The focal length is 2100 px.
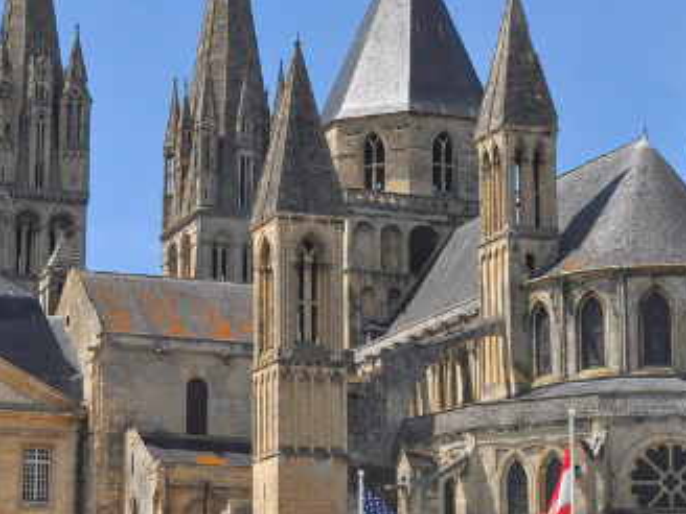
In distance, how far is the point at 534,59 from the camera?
7171cm

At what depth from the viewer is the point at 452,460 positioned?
65619 millimetres

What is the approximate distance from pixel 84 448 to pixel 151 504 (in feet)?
16.3

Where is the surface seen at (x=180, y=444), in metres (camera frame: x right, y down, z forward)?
(-5.69, 6.57, 73.70)

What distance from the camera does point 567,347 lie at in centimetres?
6825

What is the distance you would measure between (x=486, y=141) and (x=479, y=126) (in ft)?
3.64

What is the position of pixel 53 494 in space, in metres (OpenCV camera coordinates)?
(-9.96, 8.16, 72.11)

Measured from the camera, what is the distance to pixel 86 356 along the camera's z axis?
2941 inches

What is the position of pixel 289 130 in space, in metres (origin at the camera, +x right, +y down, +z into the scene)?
(-1.73, -4.11, 68.36)

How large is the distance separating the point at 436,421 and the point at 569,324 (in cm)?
540

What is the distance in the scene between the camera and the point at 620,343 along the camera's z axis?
67.2m

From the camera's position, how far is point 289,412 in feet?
215

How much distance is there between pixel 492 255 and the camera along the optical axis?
234 feet

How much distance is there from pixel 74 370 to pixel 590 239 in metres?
19.5

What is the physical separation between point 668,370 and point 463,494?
26.2 feet

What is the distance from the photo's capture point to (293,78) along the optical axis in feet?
227

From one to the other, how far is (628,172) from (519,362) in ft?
25.0

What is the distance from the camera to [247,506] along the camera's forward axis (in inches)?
2710
